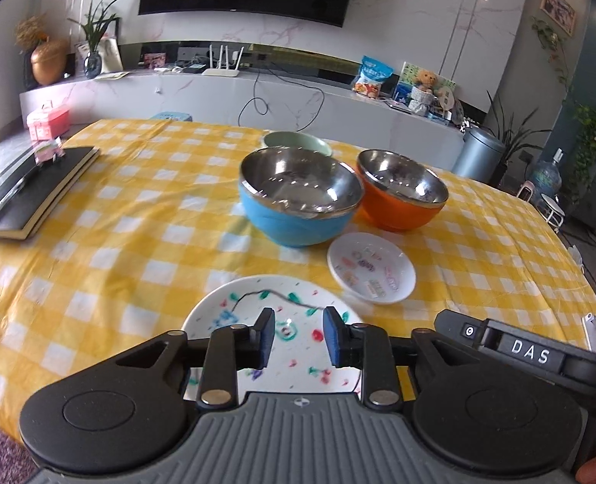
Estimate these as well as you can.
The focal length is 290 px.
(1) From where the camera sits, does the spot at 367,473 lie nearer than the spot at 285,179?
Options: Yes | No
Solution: Yes
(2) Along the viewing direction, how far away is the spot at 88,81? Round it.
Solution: 4 ft.
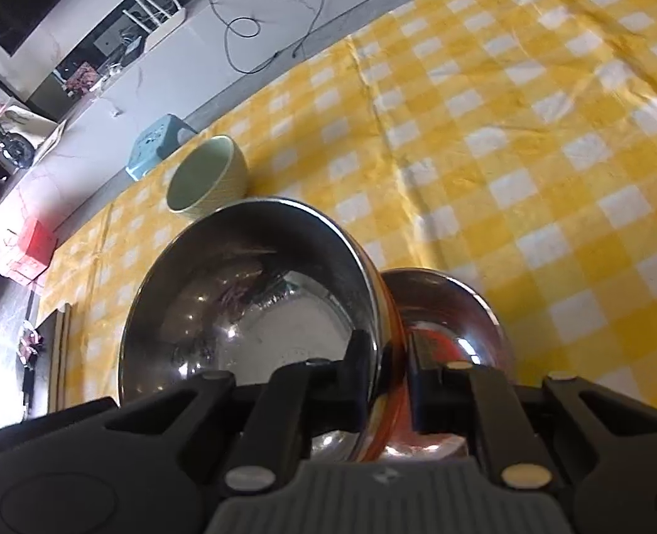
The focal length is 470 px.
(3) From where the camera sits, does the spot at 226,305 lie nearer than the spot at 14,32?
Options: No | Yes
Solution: Yes
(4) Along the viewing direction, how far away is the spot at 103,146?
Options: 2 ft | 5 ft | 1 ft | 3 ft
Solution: 5 ft
